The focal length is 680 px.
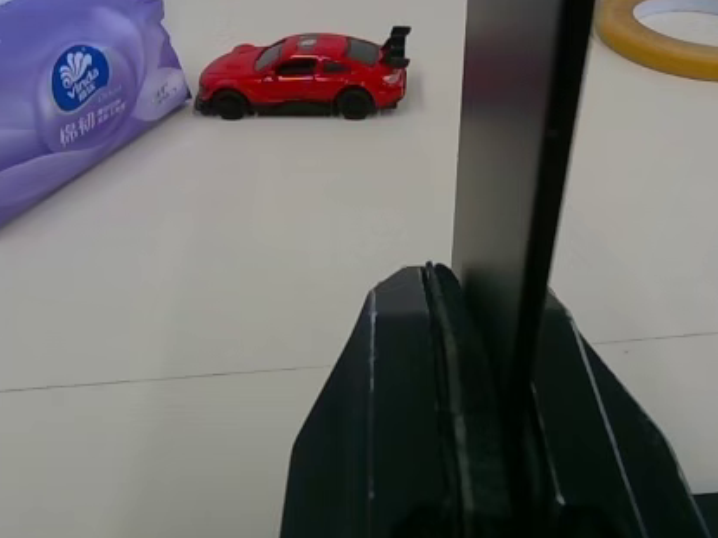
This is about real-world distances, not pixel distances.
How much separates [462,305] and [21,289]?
0.210 metres

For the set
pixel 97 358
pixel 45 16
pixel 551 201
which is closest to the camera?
pixel 551 201

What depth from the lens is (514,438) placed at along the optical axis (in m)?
0.065

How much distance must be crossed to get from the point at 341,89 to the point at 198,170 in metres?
0.076

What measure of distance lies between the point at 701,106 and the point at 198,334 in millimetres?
247

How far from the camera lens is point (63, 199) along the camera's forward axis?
0.285 meters

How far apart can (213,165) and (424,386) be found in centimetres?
25.0

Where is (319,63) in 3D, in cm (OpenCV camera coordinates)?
(-1.9, -9.6, 31.8)

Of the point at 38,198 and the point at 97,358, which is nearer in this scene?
the point at 97,358

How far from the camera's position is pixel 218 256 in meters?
0.250

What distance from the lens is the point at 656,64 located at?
335 millimetres

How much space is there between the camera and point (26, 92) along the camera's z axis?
10.25 inches

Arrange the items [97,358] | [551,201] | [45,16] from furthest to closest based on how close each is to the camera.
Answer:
1. [45,16]
2. [97,358]
3. [551,201]

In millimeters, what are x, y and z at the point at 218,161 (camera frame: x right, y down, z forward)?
(-61, -47, 300)

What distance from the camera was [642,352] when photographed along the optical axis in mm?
191

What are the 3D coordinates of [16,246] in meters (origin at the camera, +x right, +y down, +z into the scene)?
(-0.128, -0.009, 0.263)

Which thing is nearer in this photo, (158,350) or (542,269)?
(542,269)

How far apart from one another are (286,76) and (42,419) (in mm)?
187

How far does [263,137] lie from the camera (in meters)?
0.314

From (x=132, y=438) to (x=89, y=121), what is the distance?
15.3 cm

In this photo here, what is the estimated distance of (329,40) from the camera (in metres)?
0.326

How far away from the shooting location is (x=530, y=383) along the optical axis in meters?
0.064

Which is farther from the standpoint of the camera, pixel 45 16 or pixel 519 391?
pixel 45 16
